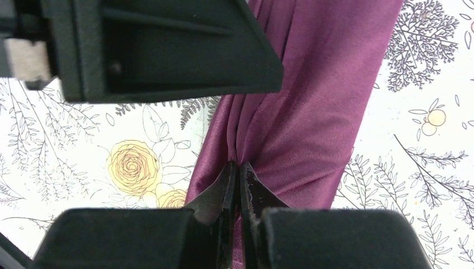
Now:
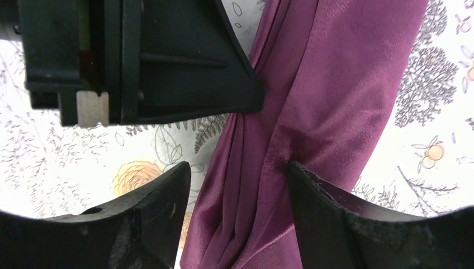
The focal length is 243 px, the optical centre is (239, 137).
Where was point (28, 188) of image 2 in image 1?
[33, 169]
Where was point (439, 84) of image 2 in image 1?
[437, 41]
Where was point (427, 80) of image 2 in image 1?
[423, 37]
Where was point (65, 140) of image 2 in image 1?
[61, 123]
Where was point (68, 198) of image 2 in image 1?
[68, 178]
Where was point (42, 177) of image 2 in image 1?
[44, 159]
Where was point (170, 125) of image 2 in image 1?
[156, 104]
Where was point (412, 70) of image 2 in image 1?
[405, 28]
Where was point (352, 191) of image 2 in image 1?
[345, 162]
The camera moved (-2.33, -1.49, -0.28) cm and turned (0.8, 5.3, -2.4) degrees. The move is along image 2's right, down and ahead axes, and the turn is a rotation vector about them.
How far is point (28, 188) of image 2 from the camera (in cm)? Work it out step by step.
Match in image 1: (33, 169)
Lens distortion: small
Corrected for the turn = (33, 169) rotated by (-0.8, -5.3, 2.4) degrees = (-11, 166)
Parallax in x = -11 - 28 = -39 px
Pixels from centre = -11 - 239 = -250 px
Depth = (focal length · move right - pixels from centre · move ahead) / parallax = (243 · (-2.33) - (-250) · (-0.28)) / (-39) = (-566.19 - 70) / (-39) = -636.19 / (-39) = 16.3 cm
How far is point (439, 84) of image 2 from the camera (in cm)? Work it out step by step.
Match in image 1: (437, 41)
Lens distortion: small
Corrected for the turn = (437, 41) rotated by (-0.8, -5.3, 2.4) degrees = (405, 58)
Parallax in x = 405 - 439 = -34 px
Pixels from centre = 405 - 239 = 166 px
Depth = (focal length · move right - pixels from centre · move ahead) / parallax = (243 · (-2.33) - 166 · (-0.28)) / (-34) = (-566.19 - (-46.48)) / (-34) = -519.71 / (-34) = 15.3 cm
